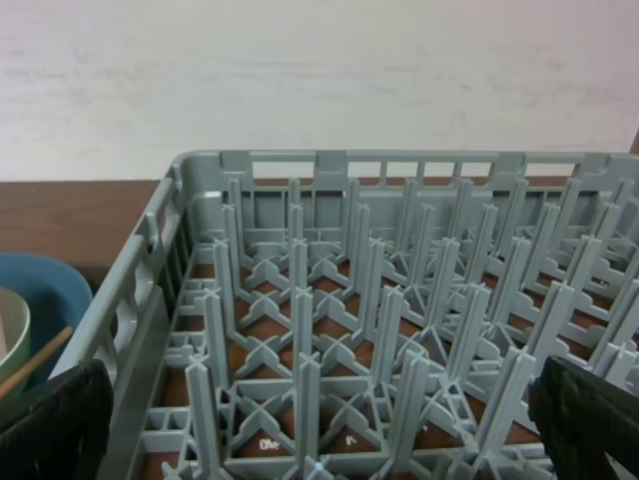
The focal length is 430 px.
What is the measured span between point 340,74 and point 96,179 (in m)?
0.35

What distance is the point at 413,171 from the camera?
60.5cm

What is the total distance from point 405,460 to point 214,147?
0.45m

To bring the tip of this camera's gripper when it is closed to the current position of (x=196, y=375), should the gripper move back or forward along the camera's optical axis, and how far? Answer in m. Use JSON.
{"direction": "forward", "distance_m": 0.105}

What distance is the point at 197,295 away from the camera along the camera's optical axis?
14.67 inches

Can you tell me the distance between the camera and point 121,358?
0.24m

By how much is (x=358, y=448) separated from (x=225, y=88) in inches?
17.34

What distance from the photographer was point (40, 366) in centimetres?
28.1

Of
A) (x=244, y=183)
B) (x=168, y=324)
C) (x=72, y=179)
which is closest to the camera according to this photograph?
(x=168, y=324)

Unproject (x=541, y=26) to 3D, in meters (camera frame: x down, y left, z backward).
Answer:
(-0.264, -0.274, -0.531)

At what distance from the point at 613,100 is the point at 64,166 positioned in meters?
0.74

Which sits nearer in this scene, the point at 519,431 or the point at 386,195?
the point at 519,431

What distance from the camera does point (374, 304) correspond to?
0.33 m

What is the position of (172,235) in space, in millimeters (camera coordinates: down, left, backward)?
(-4, 117, -343)

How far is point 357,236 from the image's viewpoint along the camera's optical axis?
0.38m

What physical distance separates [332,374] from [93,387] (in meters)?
0.22

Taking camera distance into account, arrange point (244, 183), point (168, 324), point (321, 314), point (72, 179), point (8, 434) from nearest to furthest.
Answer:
point (8, 434)
point (168, 324)
point (321, 314)
point (244, 183)
point (72, 179)

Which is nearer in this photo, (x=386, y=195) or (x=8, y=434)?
(x=8, y=434)

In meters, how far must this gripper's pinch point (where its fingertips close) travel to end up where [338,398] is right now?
0.19

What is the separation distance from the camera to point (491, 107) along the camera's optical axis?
577 millimetres

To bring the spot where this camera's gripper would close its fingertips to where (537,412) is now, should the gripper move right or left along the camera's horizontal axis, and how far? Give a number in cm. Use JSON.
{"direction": "right", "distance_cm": 4.6}

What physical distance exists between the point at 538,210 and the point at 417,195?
12.9cm

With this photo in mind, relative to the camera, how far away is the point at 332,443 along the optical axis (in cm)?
25.7

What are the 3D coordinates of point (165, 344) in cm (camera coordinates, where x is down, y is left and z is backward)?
(7.5, 11.1, -30.9)

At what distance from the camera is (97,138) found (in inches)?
21.65

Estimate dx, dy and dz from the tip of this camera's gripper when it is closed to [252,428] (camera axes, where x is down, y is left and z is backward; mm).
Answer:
(78, 39, -163)

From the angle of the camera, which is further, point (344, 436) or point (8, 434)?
point (344, 436)
